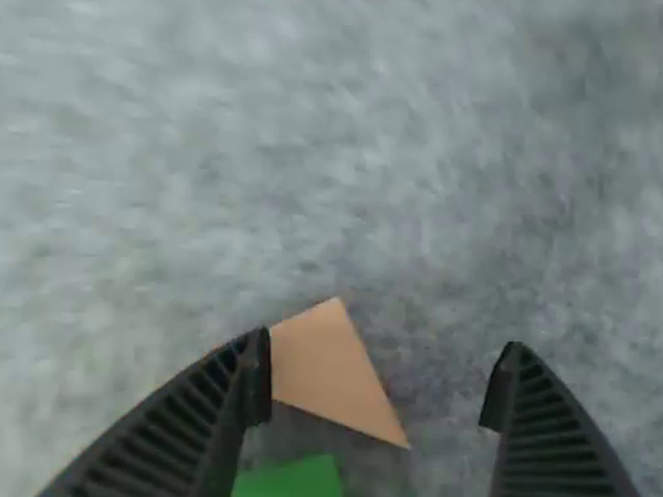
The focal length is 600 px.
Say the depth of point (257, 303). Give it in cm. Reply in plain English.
About 13.7 cm from the camera.
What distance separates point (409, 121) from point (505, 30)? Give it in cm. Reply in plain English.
Around 3.4 cm.
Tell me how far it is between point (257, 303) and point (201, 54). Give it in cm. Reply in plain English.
About 6.5 cm apart.
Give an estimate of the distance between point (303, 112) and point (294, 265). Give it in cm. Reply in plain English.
About 3.8 cm.
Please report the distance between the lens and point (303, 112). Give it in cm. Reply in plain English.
That's 14.5 cm.
